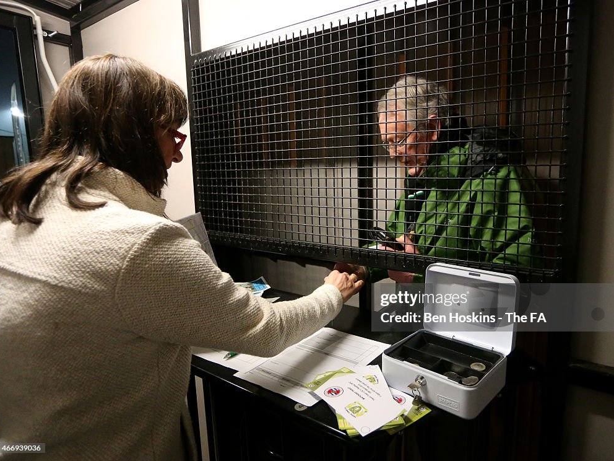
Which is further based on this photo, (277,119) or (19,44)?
(19,44)

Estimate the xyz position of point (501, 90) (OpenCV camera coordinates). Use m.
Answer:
(0.52, -0.37, 1.04)

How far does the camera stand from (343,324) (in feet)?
4.45

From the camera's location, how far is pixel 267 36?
141 centimetres

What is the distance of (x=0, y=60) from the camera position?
6.96ft

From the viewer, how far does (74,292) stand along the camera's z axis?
0.69m

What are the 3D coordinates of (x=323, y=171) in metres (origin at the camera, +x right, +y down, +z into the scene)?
(0.06, -0.21, 1.39)

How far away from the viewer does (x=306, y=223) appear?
1428mm

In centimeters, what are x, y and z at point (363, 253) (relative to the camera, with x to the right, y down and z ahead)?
(18, 8, 128)

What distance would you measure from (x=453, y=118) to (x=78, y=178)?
0.93 metres

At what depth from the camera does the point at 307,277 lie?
5.65 feet

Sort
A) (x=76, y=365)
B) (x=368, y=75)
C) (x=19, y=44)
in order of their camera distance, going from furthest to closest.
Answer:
(x=19, y=44), (x=368, y=75), (x=76, y=365)

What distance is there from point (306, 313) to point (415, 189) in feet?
1.57

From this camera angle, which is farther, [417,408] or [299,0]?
[299,0]

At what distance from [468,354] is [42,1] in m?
2.80

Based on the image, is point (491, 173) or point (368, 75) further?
point (368, 75)

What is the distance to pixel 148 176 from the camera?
88 cm

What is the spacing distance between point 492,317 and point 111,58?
3.62 ft

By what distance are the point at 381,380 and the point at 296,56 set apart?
109 cm

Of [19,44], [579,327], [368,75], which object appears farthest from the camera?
[19,44]

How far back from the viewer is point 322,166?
138cm

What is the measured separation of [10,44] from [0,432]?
2165 millimetres

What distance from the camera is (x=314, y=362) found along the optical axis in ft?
3.57
